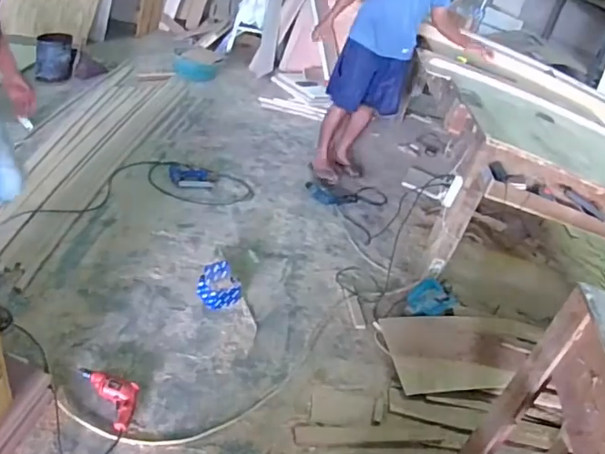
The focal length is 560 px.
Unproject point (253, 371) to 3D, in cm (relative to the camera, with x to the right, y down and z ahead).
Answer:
(-17.1, 49.4, 188.0)

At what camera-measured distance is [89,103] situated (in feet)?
12.394

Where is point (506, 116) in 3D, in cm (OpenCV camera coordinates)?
(86.6, -51.2, 229.5)

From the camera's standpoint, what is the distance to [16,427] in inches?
56.00

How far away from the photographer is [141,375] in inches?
69.24

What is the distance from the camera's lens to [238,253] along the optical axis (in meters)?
2.450

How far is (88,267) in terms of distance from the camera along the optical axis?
2.128m

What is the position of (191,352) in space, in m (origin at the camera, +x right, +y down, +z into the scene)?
(-0.388, 0.427, 1.879)

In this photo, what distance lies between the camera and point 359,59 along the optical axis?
2961 millimetres

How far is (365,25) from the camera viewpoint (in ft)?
9.421

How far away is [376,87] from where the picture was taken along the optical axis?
3011mm

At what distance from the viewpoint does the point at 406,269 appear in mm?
2604
